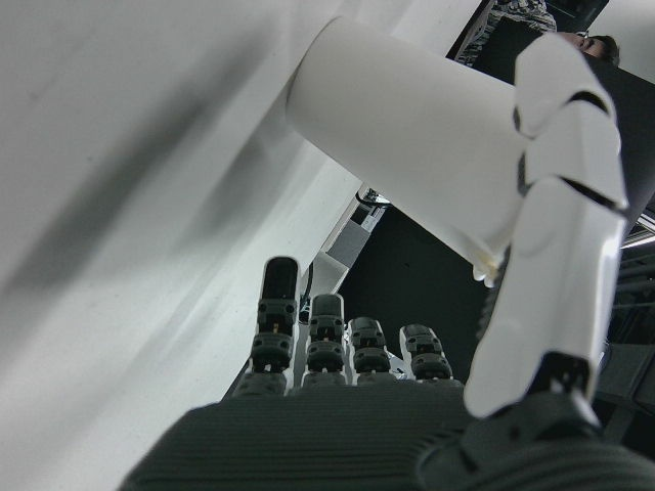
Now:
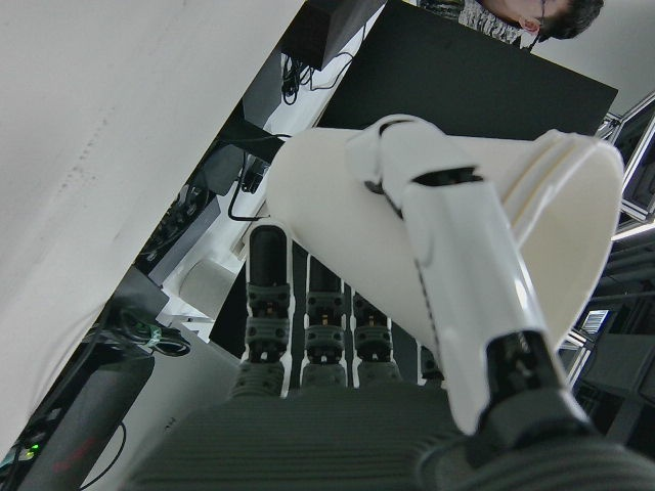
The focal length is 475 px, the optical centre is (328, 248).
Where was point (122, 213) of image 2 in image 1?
[350, 187]
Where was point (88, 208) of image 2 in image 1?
[346, 180]
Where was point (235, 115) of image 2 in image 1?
hidden
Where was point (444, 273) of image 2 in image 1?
moved
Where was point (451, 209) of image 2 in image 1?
moved
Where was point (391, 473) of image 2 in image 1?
on the gripper
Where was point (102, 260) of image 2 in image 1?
[327, 226]
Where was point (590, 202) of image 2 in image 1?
out of view
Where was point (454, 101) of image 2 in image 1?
hidden
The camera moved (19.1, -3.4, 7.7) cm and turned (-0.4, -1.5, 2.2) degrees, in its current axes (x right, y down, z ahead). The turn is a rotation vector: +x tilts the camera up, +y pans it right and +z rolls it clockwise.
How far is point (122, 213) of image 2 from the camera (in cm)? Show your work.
Match in image 1: (350, 187)
Lens distortion: small
With the camera's turn undone = (350, 187) rotated by (0.4, 1.5, -2.2) degrees = (360, 182)
Shift in x = 360 - 122 = 238 px
Pixels from centre = 360 - 328 = 32 px
Depth = (focal length * move right - pixels from centre * move ahead) / shift = (475 * 19.1 - 32 * 7.7) / 238 = (9072.5 - 246.4) / 238 = 8826.1 / 238 = 37.1 cm
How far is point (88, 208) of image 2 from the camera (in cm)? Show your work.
Match in image 1: (346, 180)
Lens distortion: small
With the camera's turn undone = (346, 180) rotated by (0.4, 1.5, -2.2) degrees = (356, 176)
Shift in x = 356 - 88 = 268 px
Pixels from centre = 356 - 328 = 28 px
Depth = (focal length * move right - pixels from centre * move ahead) / shift = (475 * 19.1 - 28 * 7.7) / 268 = (9072.5 - 215.6) / 268 = 8856.9 / 268 = 33.0 cm
